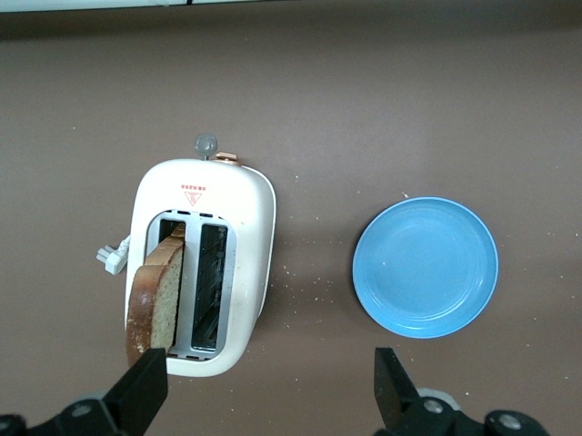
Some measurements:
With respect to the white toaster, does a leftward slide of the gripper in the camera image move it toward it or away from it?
toward it
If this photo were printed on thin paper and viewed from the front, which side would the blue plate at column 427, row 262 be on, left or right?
right
